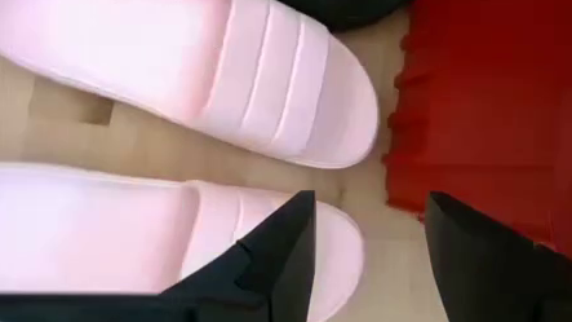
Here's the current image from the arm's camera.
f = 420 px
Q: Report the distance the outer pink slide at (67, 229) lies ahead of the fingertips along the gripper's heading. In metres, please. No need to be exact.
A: Roughly 0.13 m ahead of the tips.
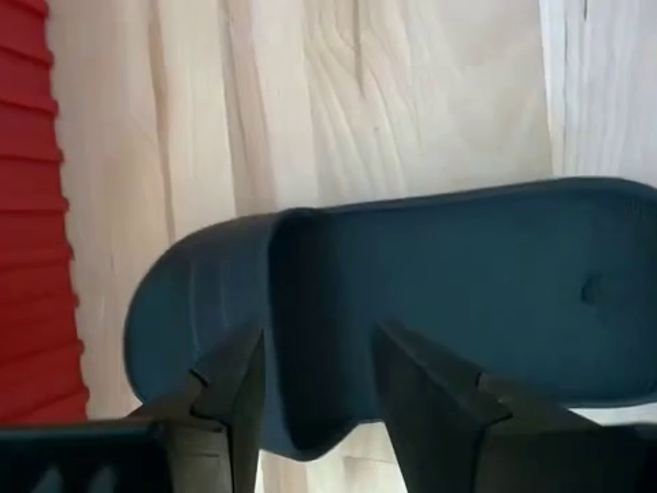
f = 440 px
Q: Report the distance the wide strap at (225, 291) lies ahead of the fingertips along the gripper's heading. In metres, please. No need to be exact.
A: Roughly 0.07 m ahead of the tips.
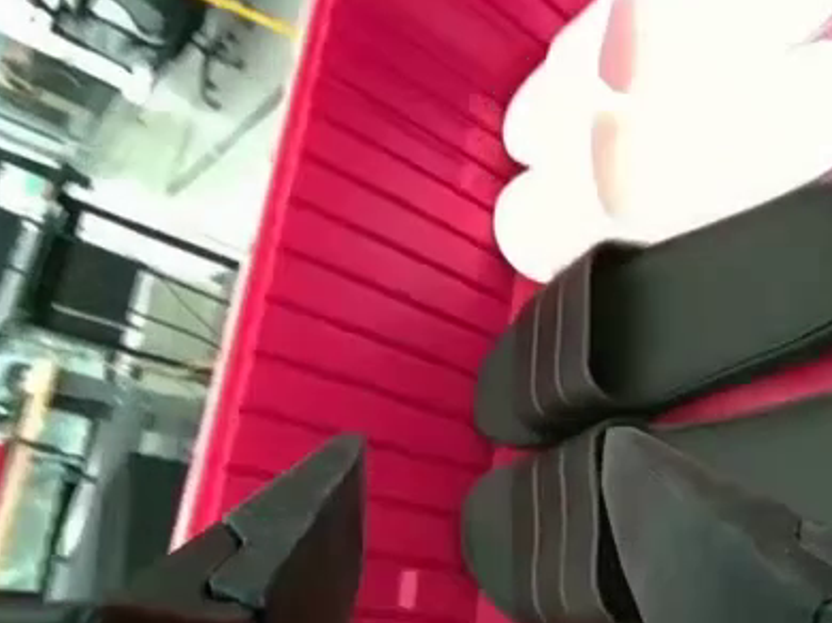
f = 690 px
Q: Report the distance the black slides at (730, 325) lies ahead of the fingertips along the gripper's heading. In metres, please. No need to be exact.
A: Roughly 0.23 m ahead of the tips.
